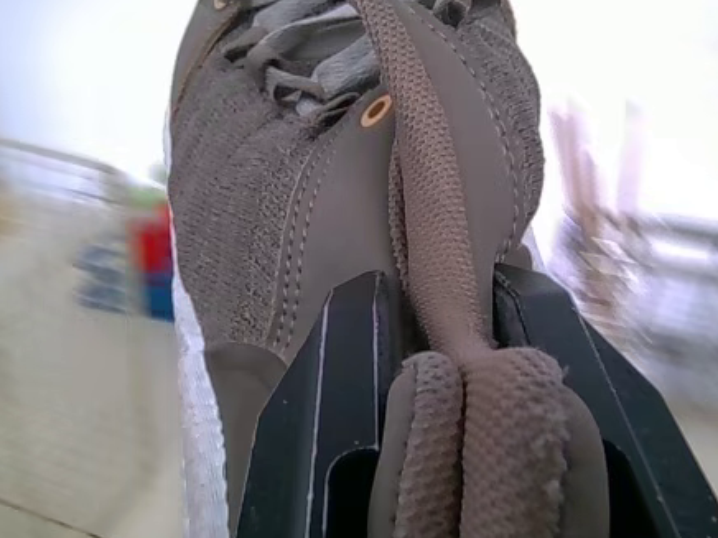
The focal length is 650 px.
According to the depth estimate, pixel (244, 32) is 14.4 centimeters from the camera.
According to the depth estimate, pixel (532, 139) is 11.1 centimeters from the camera.
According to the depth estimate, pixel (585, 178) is 54.7 centimeters from the camera.
